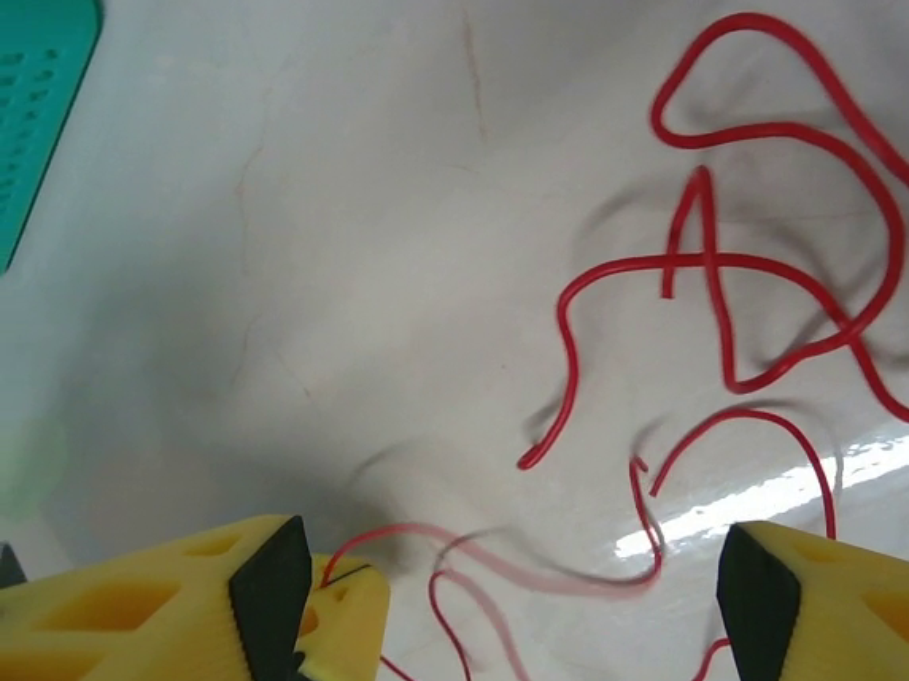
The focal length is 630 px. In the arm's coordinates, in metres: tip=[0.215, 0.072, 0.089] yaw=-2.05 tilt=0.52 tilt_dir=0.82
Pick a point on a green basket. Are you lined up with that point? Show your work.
Green basket: pixel (48, 2)
Where the gripper would land: (662, 369)
Gap right in the picture ≈ -0.204 m
Gap up in the picture ≈ 0.095 m
Picture right, in the arm's axes = (cos(yaw), sin(yaw)) = (cos(-2.05), sin(-2.05)) = (-0.461, -0.887)
Picture up, in the arm's axes = (-sin(yaw), cos(yaw)) = (0.887, -0.461)
Move = gap right × picture right + gap up × picture up = -0.204 × (-0.461, -0.887) + 0.095 × (0.887, -0.461) = (0.178, 0.137) m
Target = tip + move = (0.215, 0.072) + (0.178, 0.137) = (0.393, 0.209) m
Distance to move = √(0.178² + 0.137²) = 0.225 m
Lined up (within 0.02 m)? 0.225 ≥ 0.02, so no
